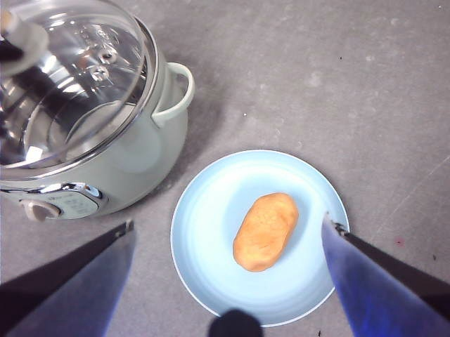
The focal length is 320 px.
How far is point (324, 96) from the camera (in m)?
0.45
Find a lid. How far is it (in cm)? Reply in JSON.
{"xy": [66, 100], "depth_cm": 44.3}
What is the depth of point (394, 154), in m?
0.40
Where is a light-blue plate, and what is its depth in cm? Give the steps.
Position in the image: (280, 294)
Endpoints: (240, 309), (276, 151)
Size in the image = √((276 - 240)² + (309 - 151)²) = 162 px
True size ≈ 18.6 cm
Depth = focal length × true size / size in the image = 320 × 18.6 / 162 = 36.7 cm
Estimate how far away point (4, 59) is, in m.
0.30
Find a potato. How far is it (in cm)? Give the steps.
Position in the image: (268, 226)
Endpoints: (246, 269), (284, 193)
Size in the image = √((284 - 246)² + (269 - 193)²) = 85 px
True size ≈ 9.0 cm
Depth = focal length × true size / size in the image = 320 × 9.0 / 85 = 33.9 cm
